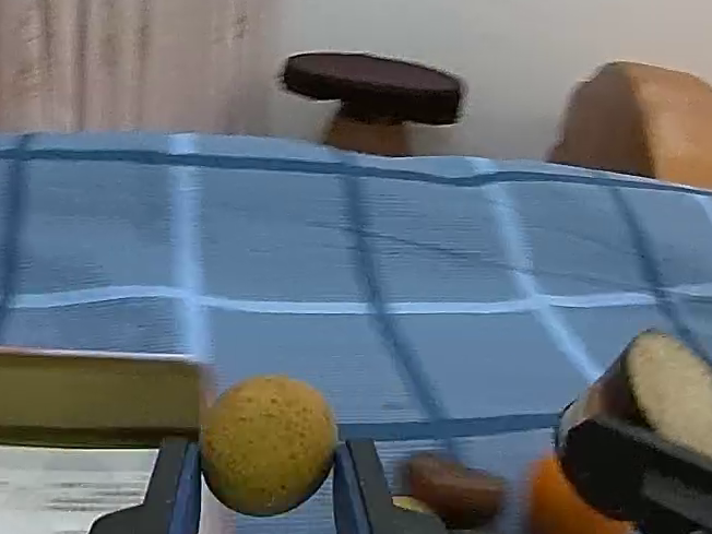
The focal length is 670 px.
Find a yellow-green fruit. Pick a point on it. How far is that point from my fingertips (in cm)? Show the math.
Where the fingertips would meet: pixel (259, 461), depth: about 13.1 cm
Yellow-green fruit: pixel (268, 438), depth: about 11.3 cm
Forward = object depth - fingertip depth = 11.3 - 13.1 = -1.8 cm
Right of the fingertips: about 0.2 cm
Down from the fingertips: about -0.9 cm
Total distance = sqrt(forward^2 + right^2 + down^2) = sqrt((-1.8)^2 + 0.2^2 + (-0.9)^2) = 2.0 cm
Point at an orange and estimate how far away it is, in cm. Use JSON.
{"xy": [559, 522], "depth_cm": 21.2}
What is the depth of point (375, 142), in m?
2.102
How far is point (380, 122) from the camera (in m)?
2.077
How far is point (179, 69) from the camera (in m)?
2.027
